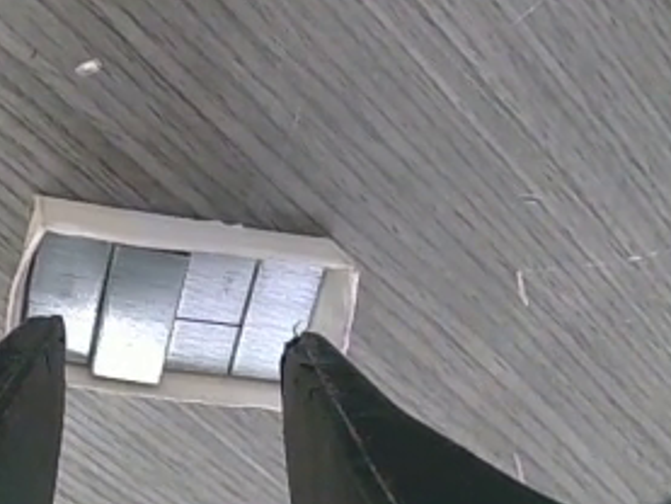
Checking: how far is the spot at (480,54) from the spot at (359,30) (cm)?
It's about 2 centimeters.
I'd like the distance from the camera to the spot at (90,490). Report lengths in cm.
Its depth is about 19 centimeters.
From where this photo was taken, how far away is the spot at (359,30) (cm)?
Depth: 16 centimeters.
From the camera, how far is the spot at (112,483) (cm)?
Roughly 19 centimeters from the viewpoint.
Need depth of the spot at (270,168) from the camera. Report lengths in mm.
167 millimeters or so.
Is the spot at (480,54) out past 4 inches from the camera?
yes
